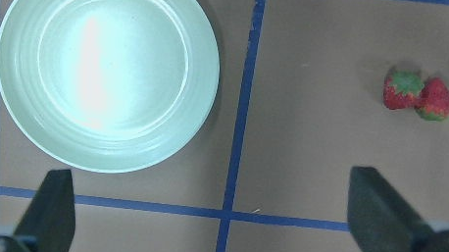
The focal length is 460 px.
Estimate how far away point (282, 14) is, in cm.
41.5
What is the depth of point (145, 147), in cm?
43.2
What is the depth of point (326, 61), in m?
0.42
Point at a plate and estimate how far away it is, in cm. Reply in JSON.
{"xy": [107, 58], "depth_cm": 42.1}
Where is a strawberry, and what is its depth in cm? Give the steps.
Pixel: (403, 85)
Opposite edges: (403, 71), (403, 108)
Apparent span = 108 - 71 = 37 px
Physical span ≈ 3.3 cm
Distance = focal length * physical span / apparent span = 460 * 3.3 / 37 = 41.0 cm
